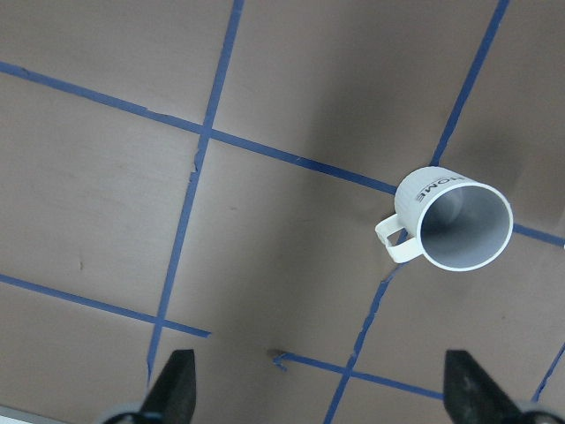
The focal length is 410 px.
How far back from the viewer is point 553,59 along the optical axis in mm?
408

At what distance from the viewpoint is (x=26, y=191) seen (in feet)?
1.502

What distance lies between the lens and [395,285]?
48.4 centimetres

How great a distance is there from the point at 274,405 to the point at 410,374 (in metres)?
0.180

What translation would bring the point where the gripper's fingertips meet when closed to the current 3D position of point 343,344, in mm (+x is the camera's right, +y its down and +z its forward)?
(61, 104, 347)

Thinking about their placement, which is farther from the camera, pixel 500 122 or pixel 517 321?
pixel 517 321

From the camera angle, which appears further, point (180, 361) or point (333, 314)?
point (333, 314)

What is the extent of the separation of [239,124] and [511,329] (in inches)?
16.00

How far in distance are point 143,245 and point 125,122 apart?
139 millimetres

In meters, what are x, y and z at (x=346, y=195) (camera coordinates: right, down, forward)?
(0.068, -0.020, 0.453)

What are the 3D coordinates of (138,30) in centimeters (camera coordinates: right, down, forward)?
(-14.6, -18.3, 40.8)

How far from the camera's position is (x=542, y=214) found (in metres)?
0.456

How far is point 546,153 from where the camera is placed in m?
0.436

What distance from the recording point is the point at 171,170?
1.473 ft

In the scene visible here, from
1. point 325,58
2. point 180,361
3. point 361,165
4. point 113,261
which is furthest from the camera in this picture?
point 113,261

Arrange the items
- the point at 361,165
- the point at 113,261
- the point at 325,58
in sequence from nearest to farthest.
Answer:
the point at 325,58
the point at 361,165
the point at 113,261

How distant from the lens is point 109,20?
0.406 meters

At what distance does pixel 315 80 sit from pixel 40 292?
1.340ft

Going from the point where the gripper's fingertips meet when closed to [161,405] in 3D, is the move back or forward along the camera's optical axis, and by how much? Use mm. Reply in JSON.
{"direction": "back", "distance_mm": 50}

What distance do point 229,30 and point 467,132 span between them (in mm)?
266

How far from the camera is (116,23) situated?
0.406 meters

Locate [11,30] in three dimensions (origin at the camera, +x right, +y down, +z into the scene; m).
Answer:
(-0.275, -0.184, 0.410)

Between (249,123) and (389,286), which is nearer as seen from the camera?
(249,123)

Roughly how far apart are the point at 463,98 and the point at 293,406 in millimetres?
425

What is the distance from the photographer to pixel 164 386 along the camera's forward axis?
0.390ft

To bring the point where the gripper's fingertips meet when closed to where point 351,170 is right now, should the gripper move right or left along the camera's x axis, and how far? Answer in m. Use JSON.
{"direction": "right", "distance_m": 0.060}

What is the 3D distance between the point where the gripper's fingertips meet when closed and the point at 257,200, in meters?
0.308
